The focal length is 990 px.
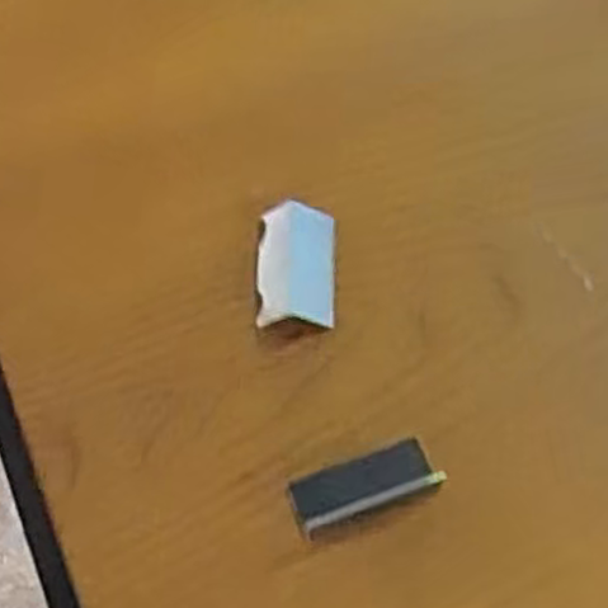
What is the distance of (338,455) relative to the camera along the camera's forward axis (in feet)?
1.100

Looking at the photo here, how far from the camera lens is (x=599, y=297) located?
35.4 centimetres

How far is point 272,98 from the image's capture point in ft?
1.331

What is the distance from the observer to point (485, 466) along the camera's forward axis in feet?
1.085

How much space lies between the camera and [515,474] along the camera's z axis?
0.330m

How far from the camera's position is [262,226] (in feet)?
1.217

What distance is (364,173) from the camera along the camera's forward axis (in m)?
0.383

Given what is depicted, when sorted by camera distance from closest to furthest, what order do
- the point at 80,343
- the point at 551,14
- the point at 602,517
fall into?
the point at 602,517
the point at 80,343
the point at 551,14

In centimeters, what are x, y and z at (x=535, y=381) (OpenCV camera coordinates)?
(7.9, 2.6, 34.3)

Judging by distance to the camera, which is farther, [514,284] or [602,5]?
[602,5]

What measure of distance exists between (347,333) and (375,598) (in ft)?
0.301

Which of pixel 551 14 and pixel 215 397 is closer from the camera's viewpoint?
pixel 215 397

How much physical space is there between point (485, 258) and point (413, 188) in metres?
0.040

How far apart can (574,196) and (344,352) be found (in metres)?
0.106

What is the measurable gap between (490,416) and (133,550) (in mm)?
127

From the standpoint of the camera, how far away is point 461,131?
0.386 meters

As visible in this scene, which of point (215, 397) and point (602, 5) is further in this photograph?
point (602, 5)

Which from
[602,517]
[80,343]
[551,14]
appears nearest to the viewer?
[602,517]

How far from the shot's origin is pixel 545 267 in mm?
361

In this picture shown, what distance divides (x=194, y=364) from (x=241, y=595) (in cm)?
8.1

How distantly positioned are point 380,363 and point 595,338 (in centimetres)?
7.6

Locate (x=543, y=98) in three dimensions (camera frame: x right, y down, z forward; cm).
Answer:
(9.4, -8.1, 38.9)

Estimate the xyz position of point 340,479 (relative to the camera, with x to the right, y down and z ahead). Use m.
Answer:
(0.012, 0.058, 0.331)
